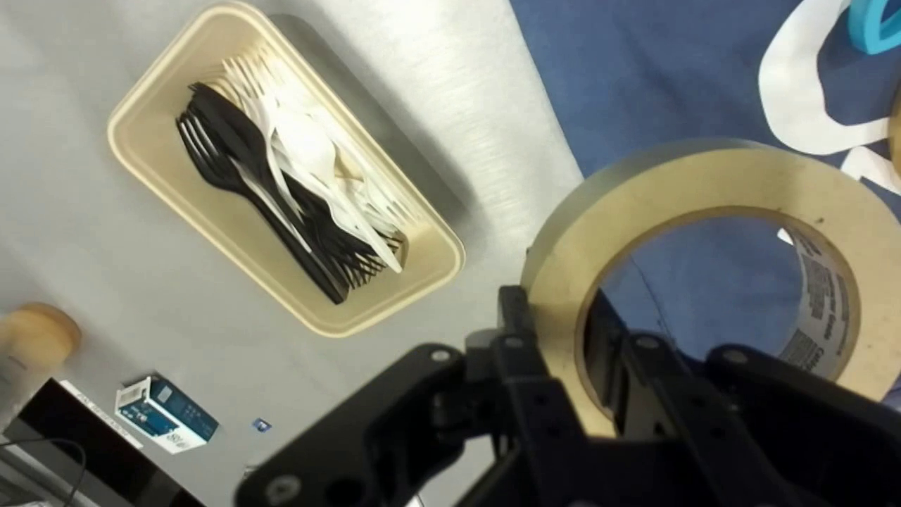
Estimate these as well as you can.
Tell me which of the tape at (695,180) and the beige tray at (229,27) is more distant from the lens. beige tray
